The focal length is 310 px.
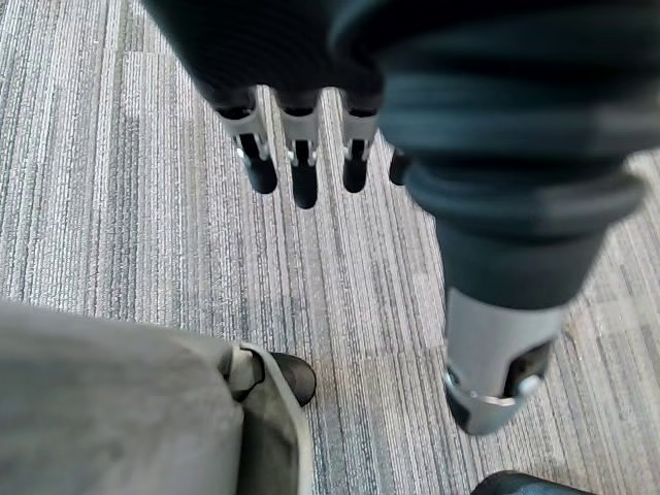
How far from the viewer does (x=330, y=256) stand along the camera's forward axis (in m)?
0.428

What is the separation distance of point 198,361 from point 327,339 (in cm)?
33.8

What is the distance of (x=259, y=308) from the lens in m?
0.385

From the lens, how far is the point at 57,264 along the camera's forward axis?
35.1 cm

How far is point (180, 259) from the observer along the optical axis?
1.261 feet

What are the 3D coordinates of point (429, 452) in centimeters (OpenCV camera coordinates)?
(11.1, 24.0, 38.5)

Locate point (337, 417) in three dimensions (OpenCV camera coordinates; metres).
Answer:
(-0.002, 0.190, 0.371)

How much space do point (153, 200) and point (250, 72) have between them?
39.1 cm

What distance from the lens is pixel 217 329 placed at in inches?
14.53

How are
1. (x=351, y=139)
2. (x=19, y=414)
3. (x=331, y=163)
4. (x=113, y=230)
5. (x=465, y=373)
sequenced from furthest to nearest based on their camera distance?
(x=331, y=163)
(x=113, y=230)
(x=351, y=139)
(x=465, y=373)
(x=19, y=414)

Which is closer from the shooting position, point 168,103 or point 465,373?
point 465,373

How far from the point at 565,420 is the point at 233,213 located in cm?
54.6

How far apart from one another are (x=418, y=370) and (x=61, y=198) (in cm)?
48.7

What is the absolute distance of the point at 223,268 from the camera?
0.390 metres

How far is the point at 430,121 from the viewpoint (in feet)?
0.160

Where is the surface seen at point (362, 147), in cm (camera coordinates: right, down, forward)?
(1.2, -5.6, 16.2)

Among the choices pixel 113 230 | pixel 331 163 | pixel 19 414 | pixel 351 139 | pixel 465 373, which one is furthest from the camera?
pixel 331 163

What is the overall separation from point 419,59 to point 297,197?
134 mm

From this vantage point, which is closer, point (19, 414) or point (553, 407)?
point (19, 414)

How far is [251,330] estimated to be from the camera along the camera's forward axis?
0.375 meters

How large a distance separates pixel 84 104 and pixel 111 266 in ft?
0.726

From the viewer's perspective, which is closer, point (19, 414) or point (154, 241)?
point (19, 414)

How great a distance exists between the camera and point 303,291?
404 mm
